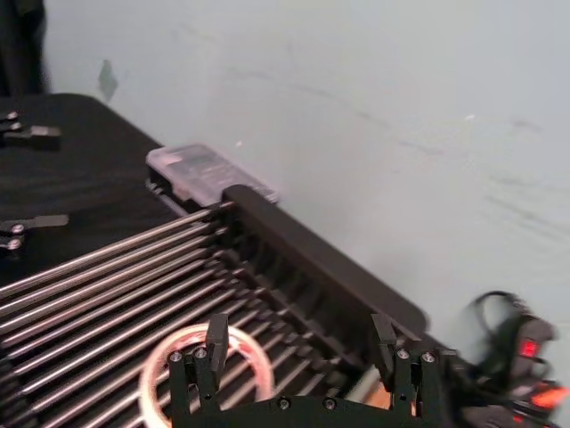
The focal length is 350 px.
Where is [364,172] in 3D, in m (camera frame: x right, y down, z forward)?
(0.077, -0.047, 0.350)

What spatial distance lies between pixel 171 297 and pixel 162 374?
79 mm

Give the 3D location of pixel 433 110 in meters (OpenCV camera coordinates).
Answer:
(0.121, -0.091, 0.289)

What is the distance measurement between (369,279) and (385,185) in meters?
0.105

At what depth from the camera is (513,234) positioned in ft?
0.910

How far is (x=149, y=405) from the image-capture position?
9.20 inches

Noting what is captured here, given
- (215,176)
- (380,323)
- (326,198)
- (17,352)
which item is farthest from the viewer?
(215,176)

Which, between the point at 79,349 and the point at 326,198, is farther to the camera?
the point at 326,198

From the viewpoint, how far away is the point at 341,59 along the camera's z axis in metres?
0.330

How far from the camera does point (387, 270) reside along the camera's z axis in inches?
14.54

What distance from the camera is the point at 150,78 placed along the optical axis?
0.555 m

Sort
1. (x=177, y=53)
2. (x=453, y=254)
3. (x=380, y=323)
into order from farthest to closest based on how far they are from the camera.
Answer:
1. (x=177, y=53)
2. (x=453, y=254)
3. (x=380, y=323)

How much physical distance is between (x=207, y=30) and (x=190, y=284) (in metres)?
0.317

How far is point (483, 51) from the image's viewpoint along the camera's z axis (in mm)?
254

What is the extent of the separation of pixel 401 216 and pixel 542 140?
5.05 inches

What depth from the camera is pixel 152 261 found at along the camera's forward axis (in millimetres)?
309

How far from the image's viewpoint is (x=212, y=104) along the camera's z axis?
1.560 feet

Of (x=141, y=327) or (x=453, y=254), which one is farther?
(x=453, y=254)

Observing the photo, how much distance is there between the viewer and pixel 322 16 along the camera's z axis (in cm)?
33.0

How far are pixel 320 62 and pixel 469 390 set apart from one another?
321 mm

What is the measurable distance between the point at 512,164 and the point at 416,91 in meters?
0.096

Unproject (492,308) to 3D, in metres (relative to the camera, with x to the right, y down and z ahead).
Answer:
(0.180, 0.079, 0.307)

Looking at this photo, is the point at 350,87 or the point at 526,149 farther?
the point at 350,87
